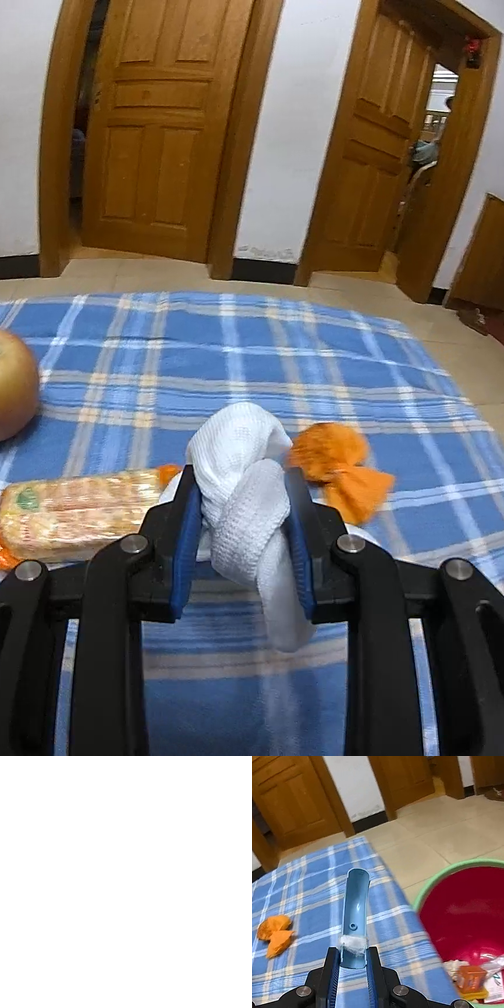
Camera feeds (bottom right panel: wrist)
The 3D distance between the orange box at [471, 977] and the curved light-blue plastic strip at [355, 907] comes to 31 centimeters.
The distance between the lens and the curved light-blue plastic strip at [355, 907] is 14 centimeters.
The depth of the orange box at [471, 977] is 31 centimeters.
